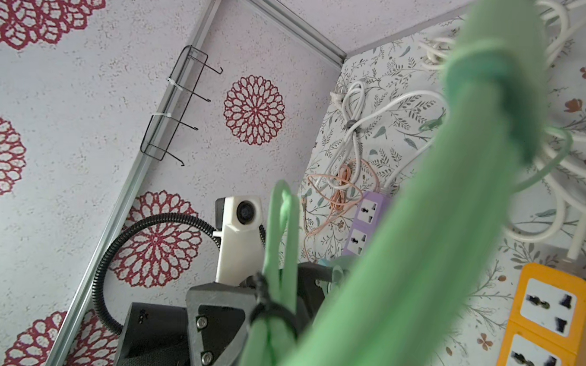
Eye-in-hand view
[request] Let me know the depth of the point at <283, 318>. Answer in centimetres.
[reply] Approx. 8.8 cm.
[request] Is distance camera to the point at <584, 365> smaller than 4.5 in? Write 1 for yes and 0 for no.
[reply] 0
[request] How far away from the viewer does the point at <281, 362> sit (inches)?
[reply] Approx. 3.0 in.
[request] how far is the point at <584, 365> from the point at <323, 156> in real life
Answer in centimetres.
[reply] Approx. 50.8 cm.
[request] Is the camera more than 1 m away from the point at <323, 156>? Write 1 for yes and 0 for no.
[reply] 0
